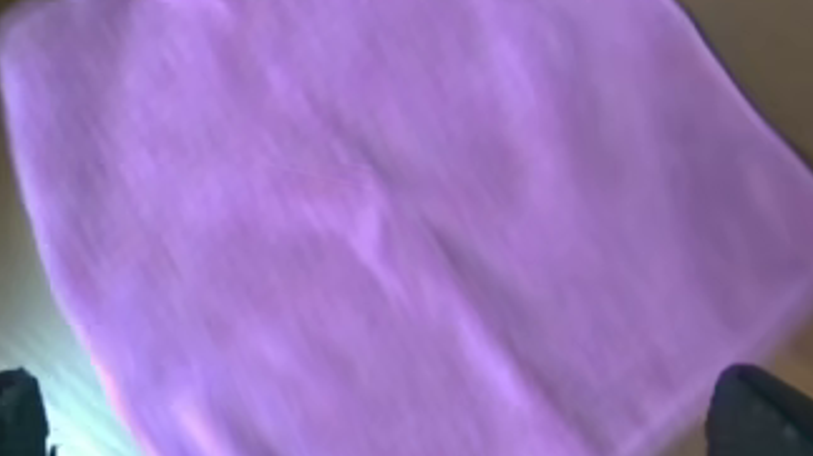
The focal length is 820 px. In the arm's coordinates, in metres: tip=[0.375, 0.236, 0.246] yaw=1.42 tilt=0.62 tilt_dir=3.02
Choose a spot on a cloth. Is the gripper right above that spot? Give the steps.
Cloth: pixel (431, 220)
Where the gripper would land: (381, 330)
Gap right in the picture ≈ 0.021 m
Gap up in the picture ≈ 0.046 m
Picture right, in the arm's axes = (cos(yaw), sin(yaw)) = (cos(1.42), sin(1.42)) = (0.150, 0.989)
Picture up, in the arm's axes = (-sin(yaw), cos(yaw)) = (-0.989, 0.150)
Move = gap right · picture right + gap up · picture up = 0.021 · (0.150, 0.989) + 0.046 · (-0.989, 0.150) = (-0.042, 0.028) m
Target = tip + move = (0.375, 0.236) + (-0.042, 0.028) = (0.333, 0.264) m
Distance to move = √((-0.042)² + 0.028²) = 0.050 m
Lined up (within 0.02 m)? 0.050 ≥ 0.02, so no
